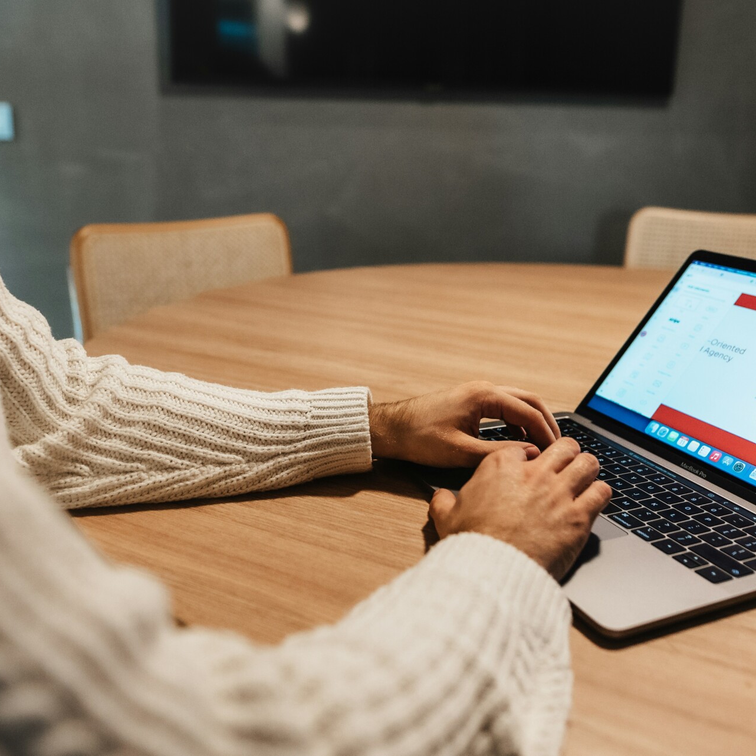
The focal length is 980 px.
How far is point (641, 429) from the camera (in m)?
0.798
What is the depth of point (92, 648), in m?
0.365
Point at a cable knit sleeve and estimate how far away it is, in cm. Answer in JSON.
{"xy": [151, 416], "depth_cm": 72.3}
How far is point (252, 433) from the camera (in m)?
0.734
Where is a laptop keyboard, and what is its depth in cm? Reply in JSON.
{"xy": [684, 514], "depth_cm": 66.9}
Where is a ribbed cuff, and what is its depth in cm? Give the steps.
Pixel: (505, 579)
Edges: (442, 539), (570, 620)
Apparent span = sqrt((570 - 442)^2 + (620 - 539)^2) = 151 px
Physical span: about 8.4 cm
Distance from the camera = focal length * physical span / apparent span = 980 * 8.4 / 151 = 54.5 cm
